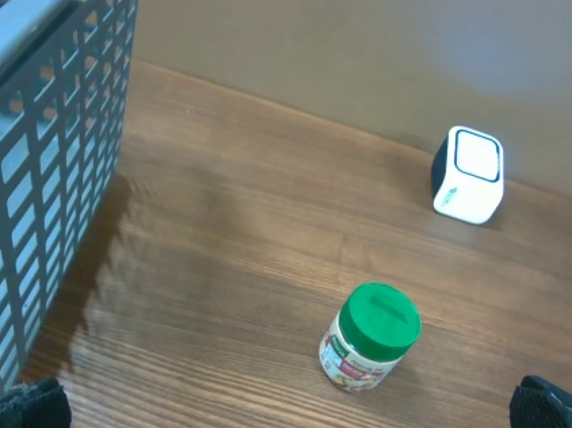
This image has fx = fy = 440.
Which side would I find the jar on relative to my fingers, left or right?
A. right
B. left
A. right
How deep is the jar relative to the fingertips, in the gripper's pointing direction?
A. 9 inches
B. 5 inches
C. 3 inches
A. 9 inches
